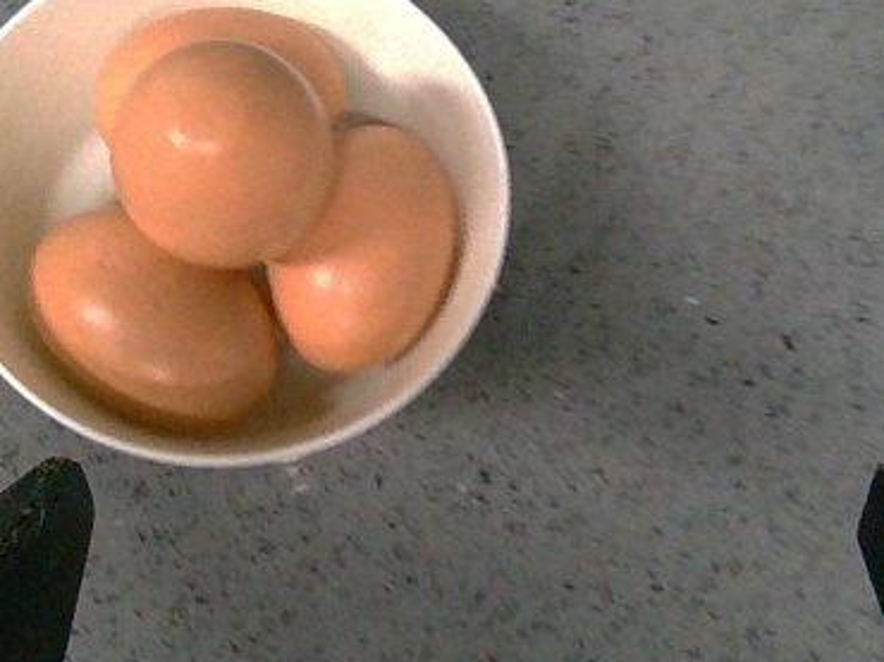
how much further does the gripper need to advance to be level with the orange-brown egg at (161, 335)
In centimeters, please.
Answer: 8.2
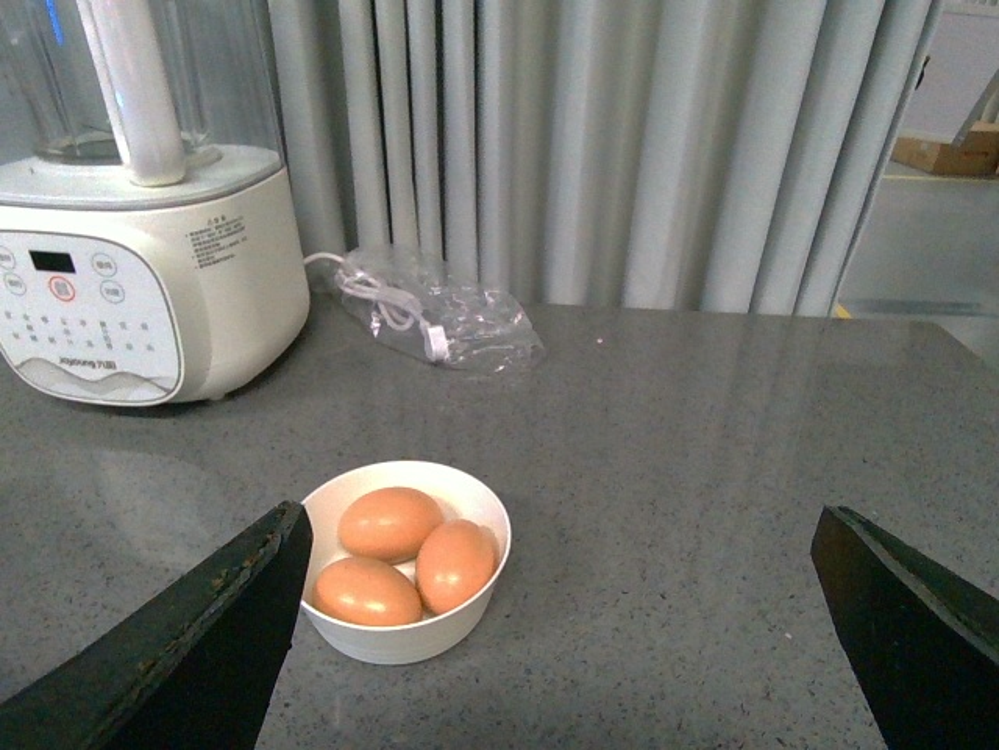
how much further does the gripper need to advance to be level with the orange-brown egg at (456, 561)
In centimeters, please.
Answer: 14.9
